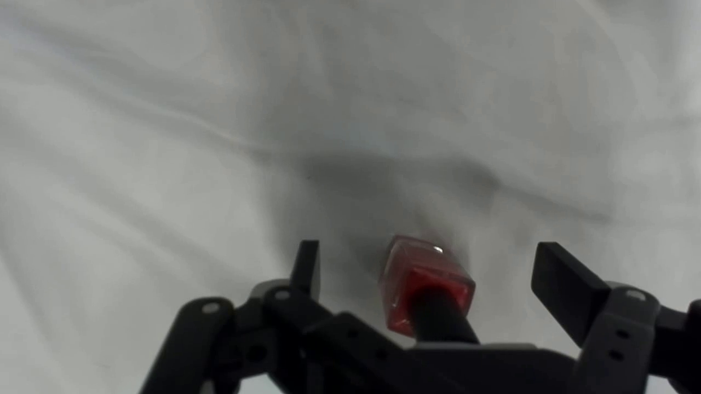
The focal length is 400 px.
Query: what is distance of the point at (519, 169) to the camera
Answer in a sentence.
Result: The point at (519, 169) appears at a camera distance of 17.8 cm.
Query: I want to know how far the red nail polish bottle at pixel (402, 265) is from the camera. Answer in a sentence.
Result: Seen from the camera, the red nail polish bottle at pixel (402, 265) lies at a depth of 15.8 cm.
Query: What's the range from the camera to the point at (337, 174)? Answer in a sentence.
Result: The estimated depth of the point at (337, 174) from the camera is 18.0 cm.
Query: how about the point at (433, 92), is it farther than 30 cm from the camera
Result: nope
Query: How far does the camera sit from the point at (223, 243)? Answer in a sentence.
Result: The camera's distance to the point at (223, 243) comes out to 18.6 cm.
